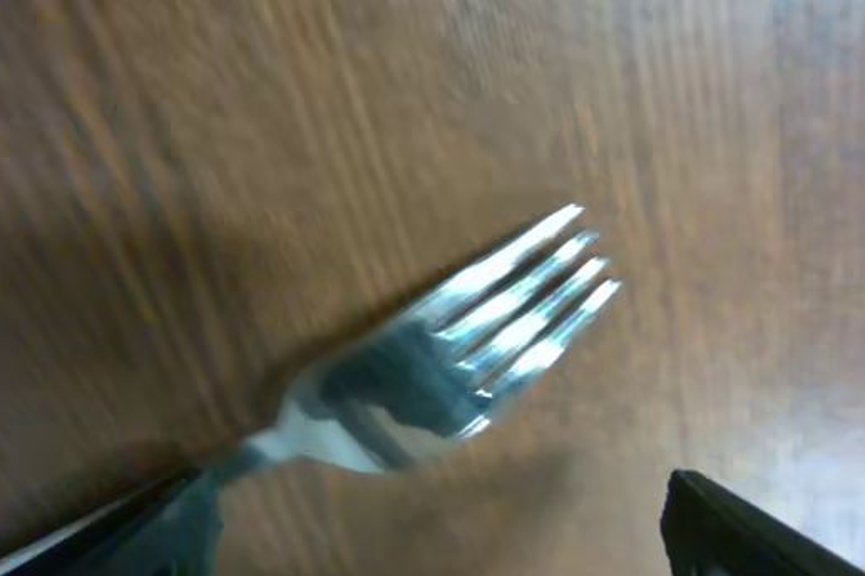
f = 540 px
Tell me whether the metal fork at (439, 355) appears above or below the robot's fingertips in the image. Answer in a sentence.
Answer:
In the image, the metal fork at (439, 355) is above the robot's fingertips.
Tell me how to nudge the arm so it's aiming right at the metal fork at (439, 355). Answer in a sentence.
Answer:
Move the gripper 0.1cm to the right and 1.8cm up.
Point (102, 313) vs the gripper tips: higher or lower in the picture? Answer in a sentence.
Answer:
In the picture, point (102, 313) appears higher than the gripper tips.
